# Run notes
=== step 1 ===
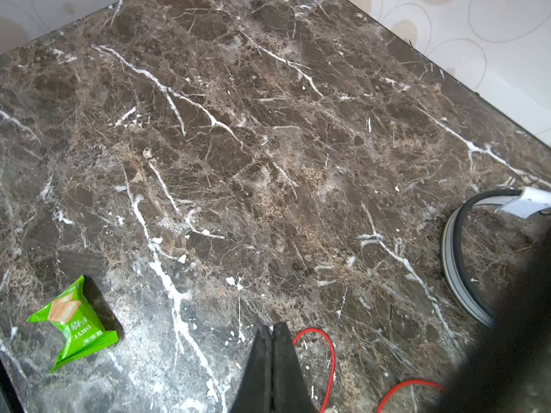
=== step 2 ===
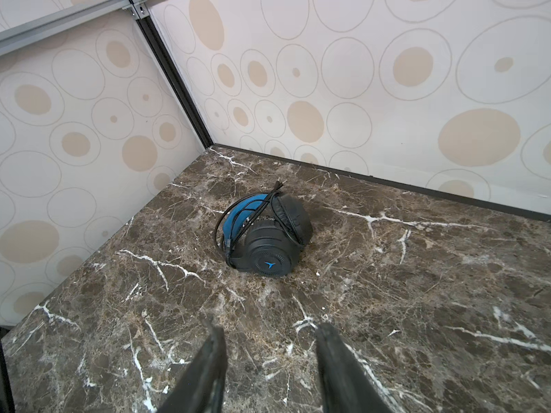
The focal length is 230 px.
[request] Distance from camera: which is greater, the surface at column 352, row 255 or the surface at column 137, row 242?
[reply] The surface at column 137, row 242
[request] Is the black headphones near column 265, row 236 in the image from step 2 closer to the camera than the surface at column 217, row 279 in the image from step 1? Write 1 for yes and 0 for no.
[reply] 0
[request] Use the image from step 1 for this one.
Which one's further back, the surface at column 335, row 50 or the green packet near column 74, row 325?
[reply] The surface at column 335, row 50
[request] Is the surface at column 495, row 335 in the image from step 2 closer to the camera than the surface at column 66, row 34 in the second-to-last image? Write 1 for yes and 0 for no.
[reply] 1
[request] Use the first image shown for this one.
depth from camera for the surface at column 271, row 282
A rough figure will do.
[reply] Around 27 cm
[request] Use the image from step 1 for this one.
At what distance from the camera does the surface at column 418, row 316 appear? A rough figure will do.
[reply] Around 27 cm
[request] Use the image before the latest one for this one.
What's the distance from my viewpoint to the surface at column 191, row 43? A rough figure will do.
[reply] Around 39 cm
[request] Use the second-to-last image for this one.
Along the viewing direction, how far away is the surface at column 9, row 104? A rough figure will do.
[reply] Around 33 cm
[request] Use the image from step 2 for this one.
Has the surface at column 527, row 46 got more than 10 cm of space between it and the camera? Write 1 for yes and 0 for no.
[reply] 1
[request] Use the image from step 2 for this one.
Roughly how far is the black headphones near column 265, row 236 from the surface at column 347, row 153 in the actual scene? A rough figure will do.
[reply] Around 31 cm
